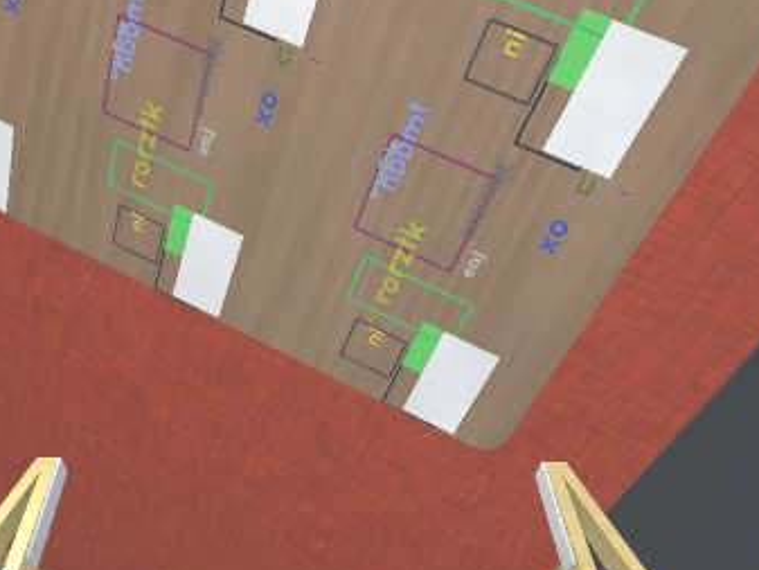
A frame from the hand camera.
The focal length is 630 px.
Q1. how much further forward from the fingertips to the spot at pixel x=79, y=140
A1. 27.2 centimeters.

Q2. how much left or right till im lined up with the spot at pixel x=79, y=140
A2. Left 12.7 centimeters.

